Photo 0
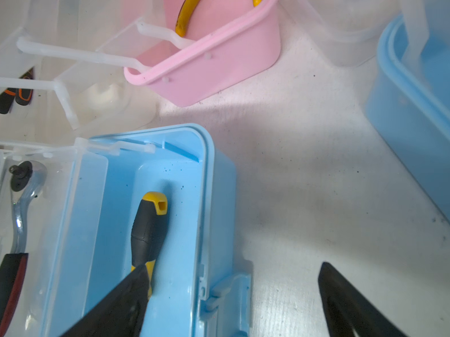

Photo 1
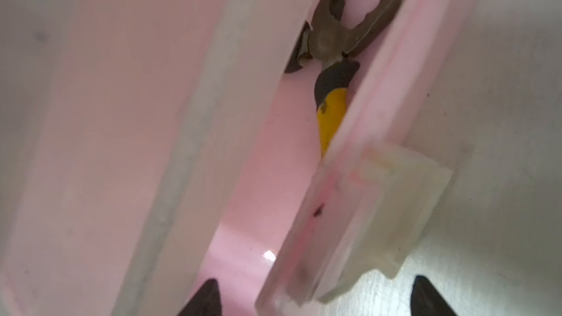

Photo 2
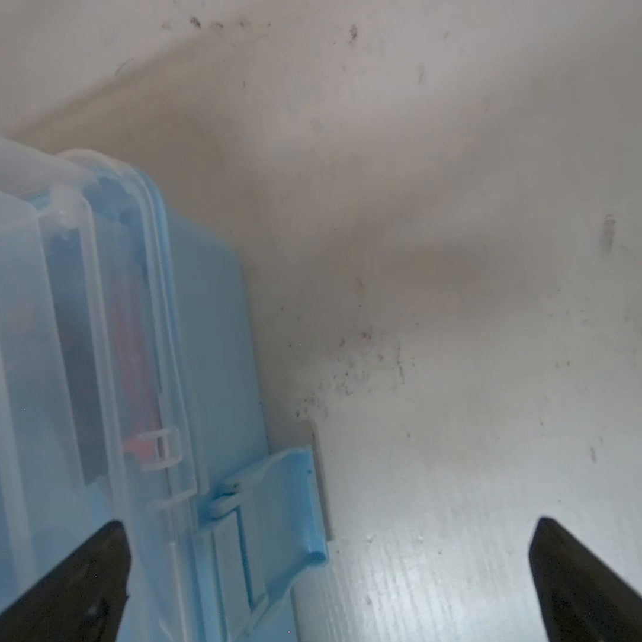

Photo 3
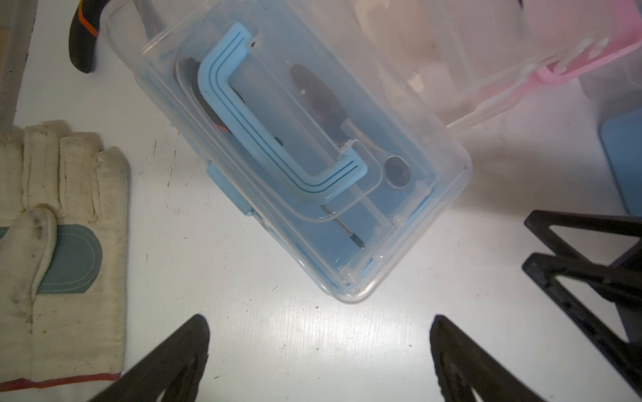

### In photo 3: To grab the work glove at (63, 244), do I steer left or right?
Left.

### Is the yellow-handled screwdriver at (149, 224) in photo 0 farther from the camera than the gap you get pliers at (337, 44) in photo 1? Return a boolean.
True

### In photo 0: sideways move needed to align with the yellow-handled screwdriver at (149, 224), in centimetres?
7.7 centimetres to the left.

